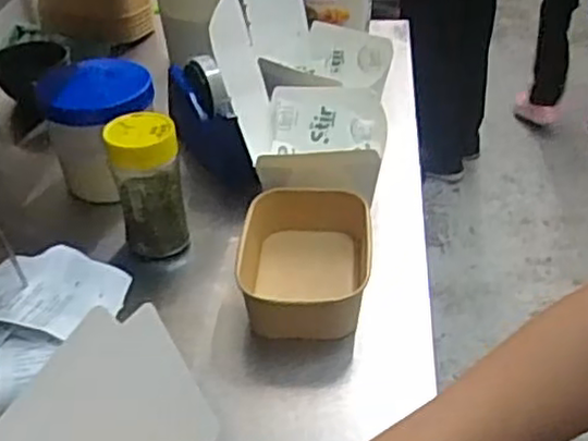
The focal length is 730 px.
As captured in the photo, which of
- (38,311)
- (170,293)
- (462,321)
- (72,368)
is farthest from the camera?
(462,321)

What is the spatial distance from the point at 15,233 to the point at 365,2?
553 mm

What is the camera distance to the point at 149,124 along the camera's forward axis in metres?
0.70

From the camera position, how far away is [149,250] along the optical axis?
73.9 cm

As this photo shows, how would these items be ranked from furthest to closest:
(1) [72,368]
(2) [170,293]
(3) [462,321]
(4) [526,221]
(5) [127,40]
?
(4) [526,221] → (3) [462,321] → (5) [127,40] → (2) [170,293] → (1) [72,368]

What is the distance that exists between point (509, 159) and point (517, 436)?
6.454 ft

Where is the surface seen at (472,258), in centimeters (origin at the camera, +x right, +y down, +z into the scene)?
(48.4, 10.4, 195.9)

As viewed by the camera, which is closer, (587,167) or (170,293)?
(170,293)

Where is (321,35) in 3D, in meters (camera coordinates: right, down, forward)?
(0.038, -0.248, 0.979)

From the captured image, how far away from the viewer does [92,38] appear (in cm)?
114.5

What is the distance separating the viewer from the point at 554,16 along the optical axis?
2.39m

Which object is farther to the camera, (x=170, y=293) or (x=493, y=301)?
(x=493, y=301)

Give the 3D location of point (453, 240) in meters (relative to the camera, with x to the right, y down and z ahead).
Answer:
(0.445, 0.055, 2.017)

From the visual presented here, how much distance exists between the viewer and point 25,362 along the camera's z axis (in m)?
0.60

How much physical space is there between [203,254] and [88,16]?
0.54 metres

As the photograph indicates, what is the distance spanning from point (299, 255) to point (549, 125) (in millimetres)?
1885

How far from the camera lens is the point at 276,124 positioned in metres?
0.85

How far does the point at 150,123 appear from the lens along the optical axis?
697mm

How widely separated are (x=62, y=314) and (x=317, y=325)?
215 millimetres

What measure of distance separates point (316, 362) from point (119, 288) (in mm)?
191

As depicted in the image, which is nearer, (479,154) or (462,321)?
(462,321)

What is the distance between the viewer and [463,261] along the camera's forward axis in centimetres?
195.0

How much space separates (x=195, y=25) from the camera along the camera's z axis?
1.03 metres
